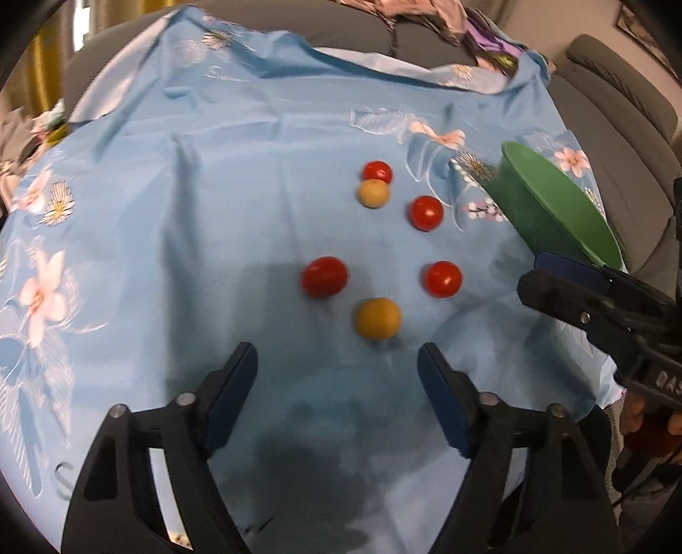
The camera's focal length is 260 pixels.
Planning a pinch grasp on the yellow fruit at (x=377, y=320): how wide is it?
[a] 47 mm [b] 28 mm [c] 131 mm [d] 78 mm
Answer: b
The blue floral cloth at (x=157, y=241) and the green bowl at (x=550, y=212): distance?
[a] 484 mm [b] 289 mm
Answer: b
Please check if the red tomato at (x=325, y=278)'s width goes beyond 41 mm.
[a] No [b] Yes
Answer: a
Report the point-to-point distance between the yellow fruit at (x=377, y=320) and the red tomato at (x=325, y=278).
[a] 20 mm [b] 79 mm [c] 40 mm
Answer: c
